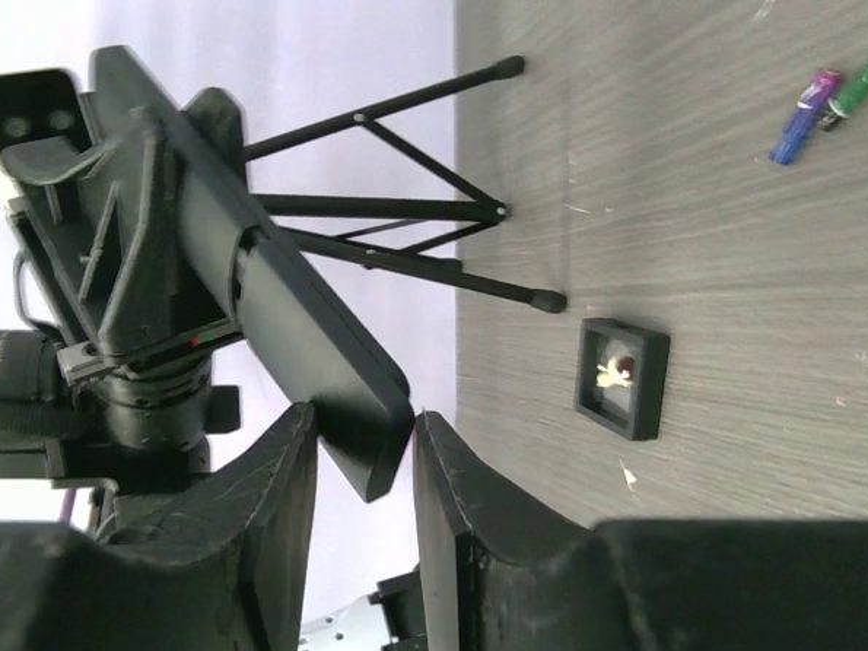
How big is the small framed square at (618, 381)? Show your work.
True size: about 7.1 cm
Edges: (613, 430), (626, 325)
Size in the image = sqrt((626 - 613)^2 + (430 - 325)^2) = 106 px
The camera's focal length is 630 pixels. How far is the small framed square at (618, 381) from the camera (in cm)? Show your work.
Depth = focal length * true size / size in the image = 630 * 7.1 / 106 = 42.2 cm
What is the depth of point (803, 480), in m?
0.303
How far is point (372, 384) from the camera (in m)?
0.129
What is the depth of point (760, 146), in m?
0.322
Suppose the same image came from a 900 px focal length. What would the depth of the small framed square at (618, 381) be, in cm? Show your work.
Depth = focal length * true size / size in the image = 900 * 7.1 / 106 = 60.3 cm
